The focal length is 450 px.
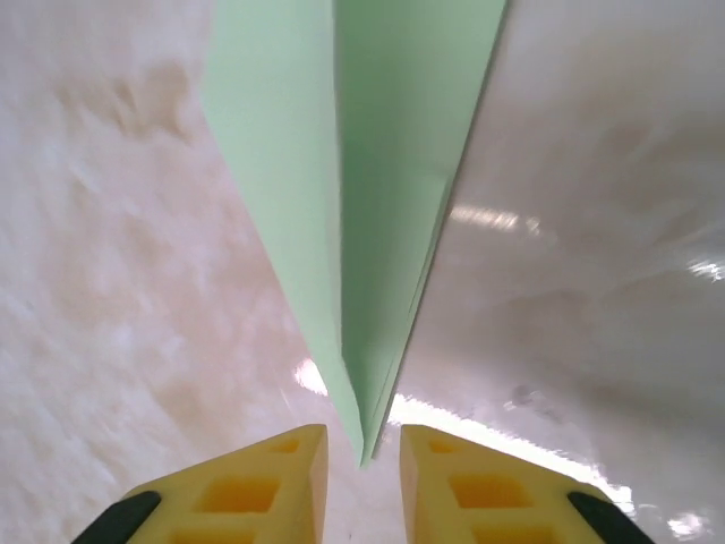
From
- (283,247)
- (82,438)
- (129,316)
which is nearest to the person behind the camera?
(283,247)

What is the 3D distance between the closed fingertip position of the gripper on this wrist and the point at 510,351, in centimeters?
4.8

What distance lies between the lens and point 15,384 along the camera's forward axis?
0.23m

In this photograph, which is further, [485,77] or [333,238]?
[333,238]

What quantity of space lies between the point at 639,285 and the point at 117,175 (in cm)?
18.1

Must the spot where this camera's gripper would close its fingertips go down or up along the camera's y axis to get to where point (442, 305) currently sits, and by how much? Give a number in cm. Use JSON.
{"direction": "up", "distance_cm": 2.7}

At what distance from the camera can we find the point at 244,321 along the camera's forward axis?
0.15m

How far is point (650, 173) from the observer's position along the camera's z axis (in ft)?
0.32

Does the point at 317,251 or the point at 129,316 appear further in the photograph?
the point at 129,316

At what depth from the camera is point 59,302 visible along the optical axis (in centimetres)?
20.1

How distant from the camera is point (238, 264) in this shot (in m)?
0.15

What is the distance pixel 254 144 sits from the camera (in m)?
0.14

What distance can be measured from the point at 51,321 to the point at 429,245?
0.19 meters

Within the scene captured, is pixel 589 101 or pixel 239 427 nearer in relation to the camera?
pixel 589 101

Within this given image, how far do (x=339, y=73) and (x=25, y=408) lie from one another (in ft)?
0.76

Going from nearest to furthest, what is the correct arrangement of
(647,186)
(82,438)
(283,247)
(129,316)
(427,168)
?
(647,186) < (427,168) < (283,247) < (129,316) < (82,438)

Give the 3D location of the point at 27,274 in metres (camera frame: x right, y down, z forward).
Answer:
(-0.160, -0.001, 0.210)

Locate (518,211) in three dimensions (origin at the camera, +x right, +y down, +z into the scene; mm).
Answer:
(39, -16, 112)

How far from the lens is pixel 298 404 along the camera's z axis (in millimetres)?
150

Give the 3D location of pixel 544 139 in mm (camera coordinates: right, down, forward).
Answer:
(44, -33, 107)

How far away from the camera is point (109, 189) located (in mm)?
177

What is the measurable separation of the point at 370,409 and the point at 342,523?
0.142 feet

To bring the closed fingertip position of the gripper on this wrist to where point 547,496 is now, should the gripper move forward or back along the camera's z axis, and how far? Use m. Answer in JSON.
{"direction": "back", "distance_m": 0.032}

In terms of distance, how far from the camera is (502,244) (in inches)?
4.51

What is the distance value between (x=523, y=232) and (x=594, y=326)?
2.8cm

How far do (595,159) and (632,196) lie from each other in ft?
0.04

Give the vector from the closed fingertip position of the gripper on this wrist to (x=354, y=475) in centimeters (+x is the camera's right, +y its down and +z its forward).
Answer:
(-0.4, 2.9, 5.0)
